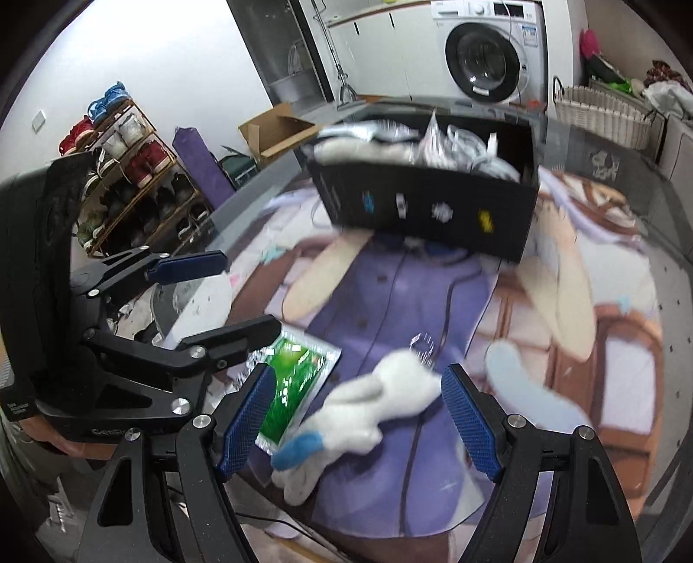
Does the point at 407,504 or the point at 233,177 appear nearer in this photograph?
the point at 407,504

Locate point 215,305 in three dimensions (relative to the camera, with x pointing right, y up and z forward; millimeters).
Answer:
(-140, -5, 231)

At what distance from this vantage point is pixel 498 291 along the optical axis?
167mm

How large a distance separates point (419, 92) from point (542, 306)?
6.162ft

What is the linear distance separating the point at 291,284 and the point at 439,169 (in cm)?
14.6

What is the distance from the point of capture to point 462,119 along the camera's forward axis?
0.620 ft

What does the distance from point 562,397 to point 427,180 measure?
0.16 metres

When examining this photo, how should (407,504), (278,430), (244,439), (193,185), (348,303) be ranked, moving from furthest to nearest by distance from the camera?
(193,185) > (348,303) > (278,430) > (407,504) > (244,439)

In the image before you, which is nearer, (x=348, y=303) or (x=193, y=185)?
(x=348, y=303)

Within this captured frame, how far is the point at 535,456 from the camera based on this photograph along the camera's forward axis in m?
0.05

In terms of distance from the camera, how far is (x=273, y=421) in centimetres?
15.1

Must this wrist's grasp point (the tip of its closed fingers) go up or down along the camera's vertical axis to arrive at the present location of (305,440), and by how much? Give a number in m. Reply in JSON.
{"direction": "down", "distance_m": 0.033}

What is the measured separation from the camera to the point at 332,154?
6.62 inches

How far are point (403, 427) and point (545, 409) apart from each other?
3.38 inches

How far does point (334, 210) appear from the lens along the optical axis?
228 millimetres

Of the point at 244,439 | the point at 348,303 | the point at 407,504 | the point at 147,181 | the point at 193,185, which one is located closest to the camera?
the point at 244,439

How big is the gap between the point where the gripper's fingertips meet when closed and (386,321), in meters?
0.06

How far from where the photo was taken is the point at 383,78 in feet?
4.84

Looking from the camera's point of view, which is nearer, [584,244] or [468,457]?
[468,457]

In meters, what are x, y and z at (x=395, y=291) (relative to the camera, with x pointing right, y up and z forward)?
(0.025, 0.006, 0.188)

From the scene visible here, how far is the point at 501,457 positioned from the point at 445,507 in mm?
79

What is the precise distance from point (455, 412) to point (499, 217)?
0.410ft

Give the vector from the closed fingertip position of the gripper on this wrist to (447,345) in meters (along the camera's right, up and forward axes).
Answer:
(0.053, 0.009, 0.028)

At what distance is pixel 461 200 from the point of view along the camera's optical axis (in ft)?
0.51

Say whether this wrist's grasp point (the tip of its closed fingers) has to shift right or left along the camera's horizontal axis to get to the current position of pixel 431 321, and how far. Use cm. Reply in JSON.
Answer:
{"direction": "right", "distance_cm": 4.5}

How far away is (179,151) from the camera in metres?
0.82

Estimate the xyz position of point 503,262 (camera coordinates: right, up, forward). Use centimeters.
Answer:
(10.8, 2.9, 17.8)
